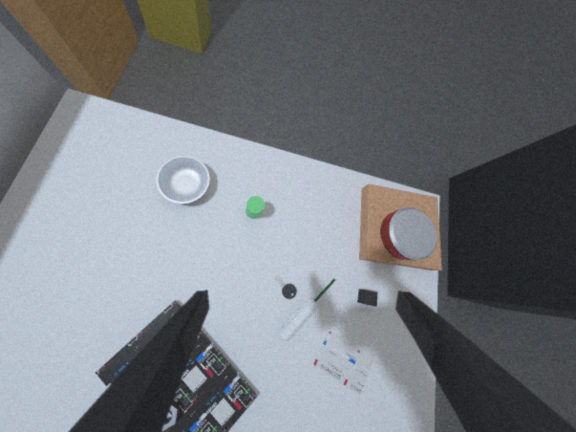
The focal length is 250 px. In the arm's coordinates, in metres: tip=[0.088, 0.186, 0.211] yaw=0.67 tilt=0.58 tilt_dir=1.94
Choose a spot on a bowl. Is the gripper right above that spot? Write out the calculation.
Bowl: pixel (182, 180)
Going straight down, the gripper lands at: (256, 279)
Offset right in the image ≈ -0.128 m
Offset up in the image ≈ 0.159 m
Image right, in the arm's axes = (cos(yaw), sin(yaw)) = (cos(0.67), sin(0.67)) = (0.784, 0.621)
Image up, in the arm's axes = (-sin(yaw), cos(yaw)) = (-0.621, 0.784)
Move = offset right × image right + offset up × image up = -0.128 × (0.784, 0.621) + 0.159 × (-0.621, 0.784) = (-0.199, 0.045) m
Target = tip + move = (0.088, 0.186) + (-0.199, 0.045) = (-0.111, 0.231) m
Length of the move = √((-0.199)² + 0.045²) = 0.204 m
Lined up (within 0.02 m)? 0.204 ≥ 0.02, so no
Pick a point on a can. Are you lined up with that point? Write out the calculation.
Can: pixel (408, 234)
Going straight down, the gripper lands at: (256, 279)
Offset right in the image ≈ 0.233 m
Offset up in the image ≈ 0.070 m
Image right, in the arm's axes = (cos(yaw), sin(yaw)) = (cos(0.67), sin(0.67)) = (0.784, 0.621)
Image up, in the arm's axes = (-sin(yaw), cos(yaw)) = (-0.621, 0.784)
Move = offset right × image right + offset up × image up = 0.233 × (0.784, 0.621) + 0.070 × (-0.621, 0.784) = (0.139, 0.200) m
Target = tip + move = (0.088, 0.186) + (0.139, 0.200) = (0.227, 0.386) m
Length of the move = √(0.139² + 0.200²) = 0.244 m
Lined up (within 0.02 m)? 0.244 ≥ 0.02, so no
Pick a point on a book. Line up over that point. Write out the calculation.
Book: pixel (201, 386)
Going straight down, the gripper lands at: (256, 279)
Offset right in the image ≈ -0.072 m
Offset up in the image ≈ -0.137 m
Image right, in the arm's axes = (cos(yaw), sin(yaw)) = (cos(0.67), sin(0.67)) = (0.784, 0.621)
Image up, in the arm's axes = (-sin(yaw), cos(yaw)) = (-0.621, 0.784)
Move = offset right × image right + offset up × image up = -0.072 × (0.784, 0.621) + (-0.137) × (-0.621, 0.784) = (0.029, -0.152) m
Target = tip + move = (0.088, 0.186) + (0.029, -0.152) = (0.117, 0.034) m
Length of the move = √(0.029² + (-0.152)²) = 0.155 m
Lined up before moving (within 0.02 m)? 0.155 ≥ 0.02, so no
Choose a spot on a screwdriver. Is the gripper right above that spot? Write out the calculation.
Screwdriver: pixel (300, 316)
Going straight down, the gripper lands at: (256, 279)
Offset right in the image ≈ 0.066 m
Offset up in the image ≈ -0.052 m
Image right, in the arm's axes = (cos(yaw), sin(yaw)) = (cos(0.67), sin(0.67)) = (0.784, 0.621)
Image up, in the arm's axes = (-sin(yaw), cos(yaw)) = (-0.621, 0.784)
Move = offset right × image right + offset up × image up = 0.066 × (0.784, 0.621) + (-0.052) × (-0.621, 0.784) = (0.084, 0.000) m
Target = tip + move = (0.088, 0.186) + (0.084, 0.000) = (0.172, 0.186) m
Length of the move = √(0.084² + 0.000²) = 0.084 m
Lined up (within 0.02 m)? 0.084 ≥ 0.02, so no
